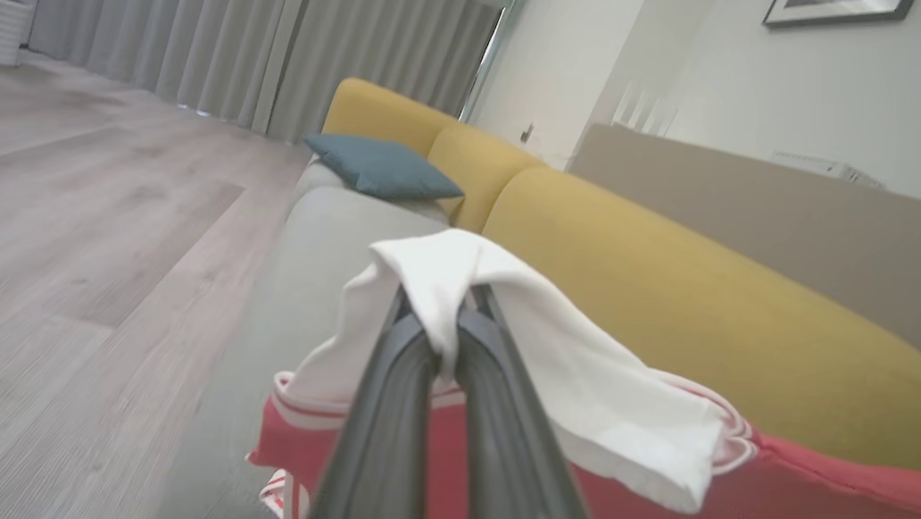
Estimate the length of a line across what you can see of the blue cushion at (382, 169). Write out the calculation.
Real size ≈ 61.7 cm
Edges: (307, 145), (463, 195)
Size in the image = √((463 - 307)² + (195 - 145)²) = 164 px
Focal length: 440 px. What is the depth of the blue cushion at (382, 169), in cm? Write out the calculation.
Distance = focal length × real size / size in the image = 440 × 61.7 / 164 = 165.5 cm
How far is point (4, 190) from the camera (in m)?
1.240
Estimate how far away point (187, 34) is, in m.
3.035
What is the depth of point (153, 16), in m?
2.923
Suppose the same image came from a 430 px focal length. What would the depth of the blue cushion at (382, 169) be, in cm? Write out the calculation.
Distance = focal length × real size / size in the image = 430 × 61.7 / 164 = 161.8 cm
